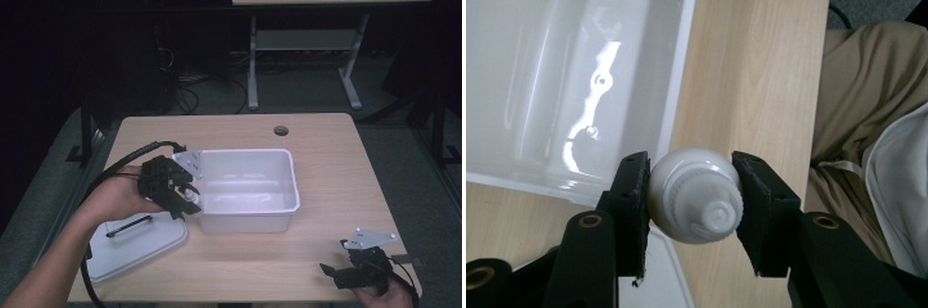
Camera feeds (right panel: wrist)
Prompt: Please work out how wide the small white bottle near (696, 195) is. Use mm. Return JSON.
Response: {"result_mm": 29}

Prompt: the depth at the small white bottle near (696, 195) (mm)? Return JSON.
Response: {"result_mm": 80}

